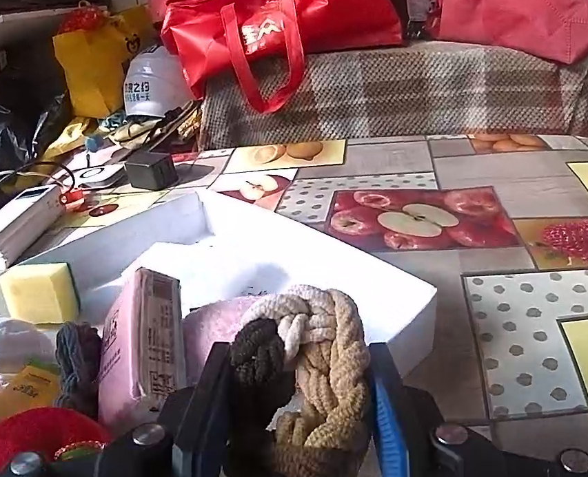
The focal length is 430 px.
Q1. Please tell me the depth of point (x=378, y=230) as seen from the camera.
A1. 35.1 cm.

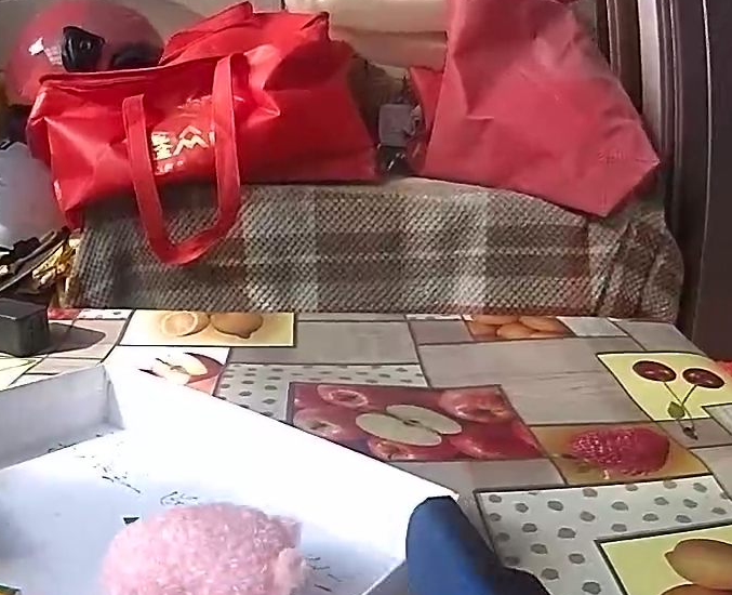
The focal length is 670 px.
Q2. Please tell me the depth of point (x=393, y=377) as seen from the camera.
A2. 53.4 cm.

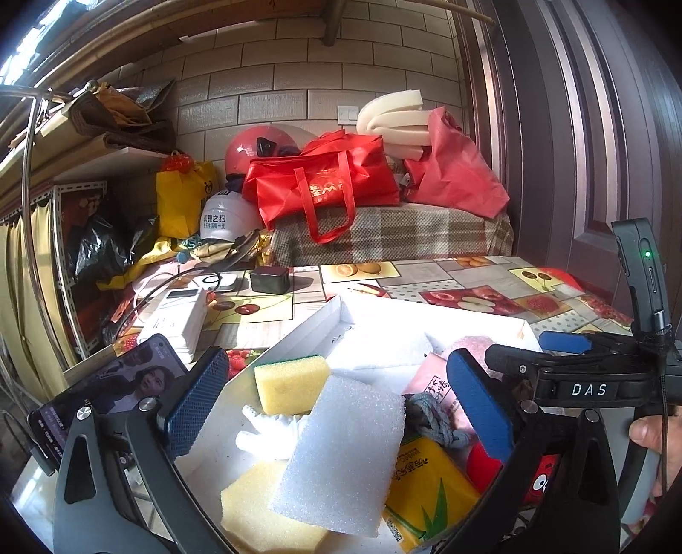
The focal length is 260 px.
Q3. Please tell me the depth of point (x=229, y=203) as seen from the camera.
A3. 73.5 cm.

